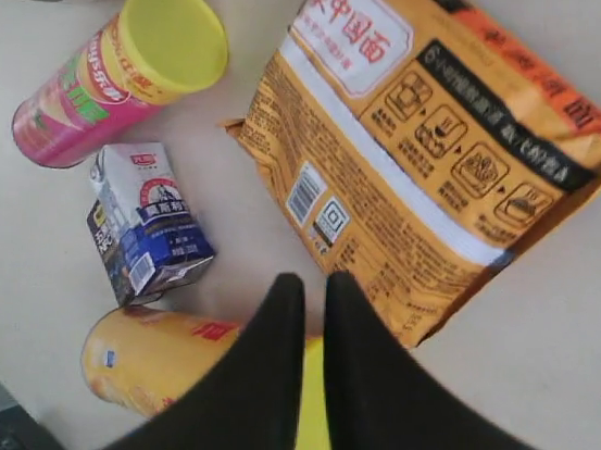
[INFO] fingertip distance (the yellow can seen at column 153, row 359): 24 centimetres
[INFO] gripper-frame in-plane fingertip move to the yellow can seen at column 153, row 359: left: 9 centimetres, down: 15 centimetres
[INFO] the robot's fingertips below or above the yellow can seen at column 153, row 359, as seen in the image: above
